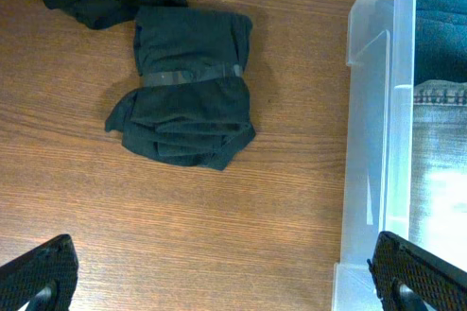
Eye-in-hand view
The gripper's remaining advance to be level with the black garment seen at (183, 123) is nineteen centimetres.
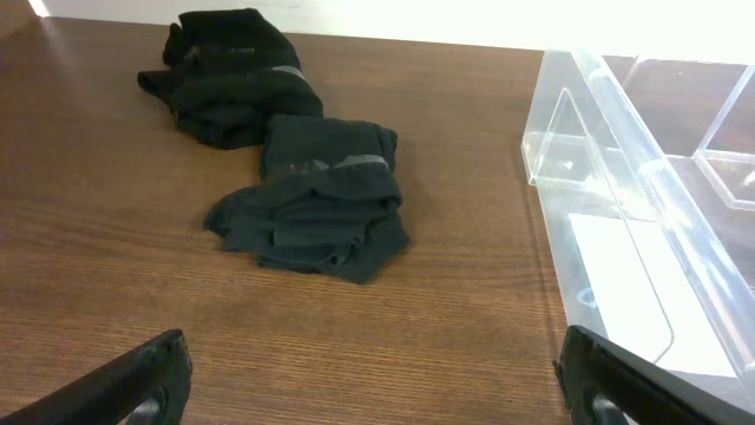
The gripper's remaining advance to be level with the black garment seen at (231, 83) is thirty centimetres.
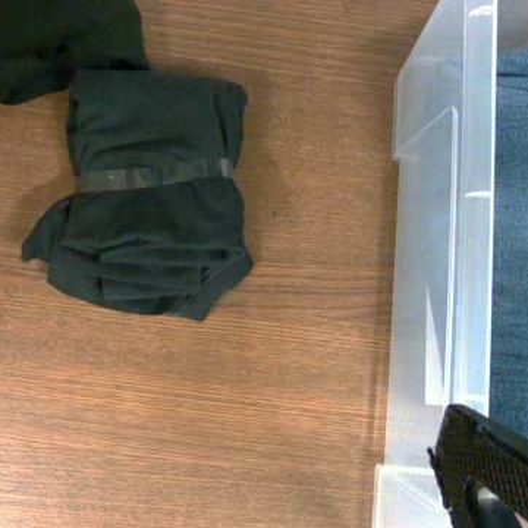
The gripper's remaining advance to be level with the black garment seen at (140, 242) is nineteen centimetres.
